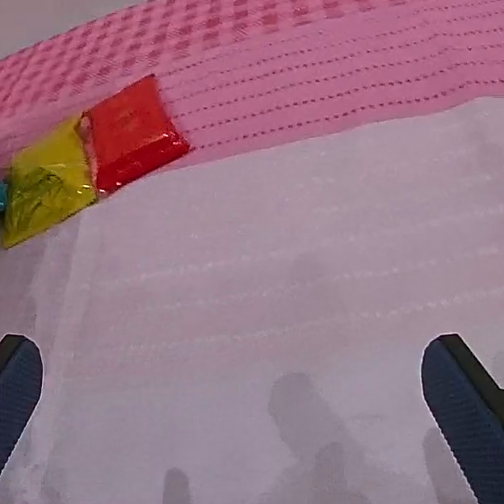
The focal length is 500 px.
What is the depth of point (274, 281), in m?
0.222
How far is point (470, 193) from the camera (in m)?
0.217
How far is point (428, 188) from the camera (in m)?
0.227
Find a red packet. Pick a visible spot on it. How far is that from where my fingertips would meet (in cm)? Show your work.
Where the fingertips would meet: at (236, 338), depth ~ 12.9 cm
Red packet: at (136, 138), depth ~ 31.1 cm
Ahead = object depth - fingertip depth = 31.1 - 12.9 = 18.2 cm
Right of the fingertips ~ -6.2 cm
Down from the fingertips ~ -7.6 cm
Total distance = sqrt(ahead**2 + right**2 + down**2) = sqrt(18.2**2 + (-6.2)**2 + (-7.6)**2) = 20.7 cm
